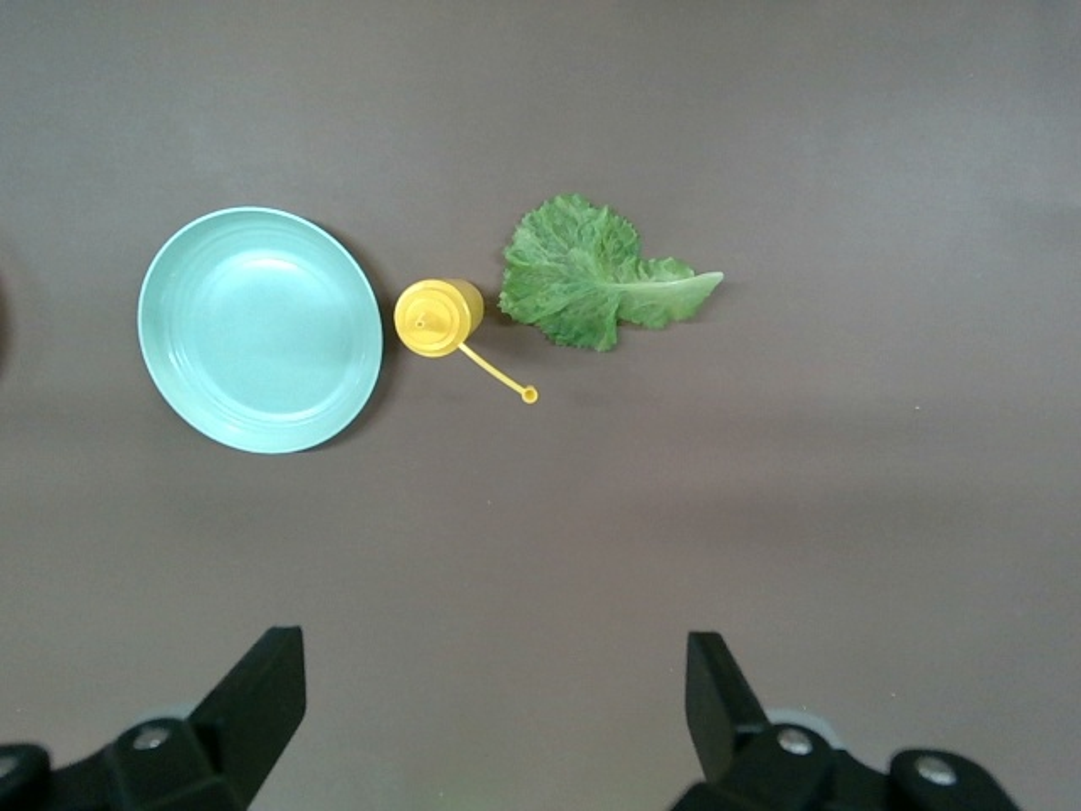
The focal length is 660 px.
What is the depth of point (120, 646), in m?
0.615
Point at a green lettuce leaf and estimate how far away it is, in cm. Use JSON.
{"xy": [576, 277], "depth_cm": 52.2}
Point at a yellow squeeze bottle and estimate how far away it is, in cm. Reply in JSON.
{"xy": [436, 311], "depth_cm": 39.8}
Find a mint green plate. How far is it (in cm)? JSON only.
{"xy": [260, 328], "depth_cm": 54.4}
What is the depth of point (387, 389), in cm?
56.0
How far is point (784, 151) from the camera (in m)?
0.516
